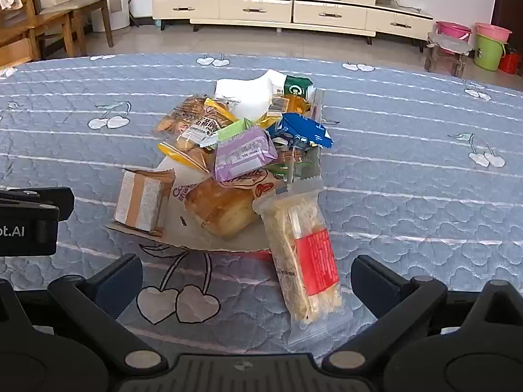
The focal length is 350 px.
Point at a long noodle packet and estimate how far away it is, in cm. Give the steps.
Pixel: (304, 257)
Opposite edges: (274, 262), (330, 243)
Span in the image = sqrt((330 - 274)^2 + (262 - 243)^2) = 59 px
Real span ≈ 3.8 cm
Distance from the camera = focal length * real span / span in the image = 350 * 3.8 / 59 = 22.5 cm
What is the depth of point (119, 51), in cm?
217.8
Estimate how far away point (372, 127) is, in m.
0.46
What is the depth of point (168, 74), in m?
0.59
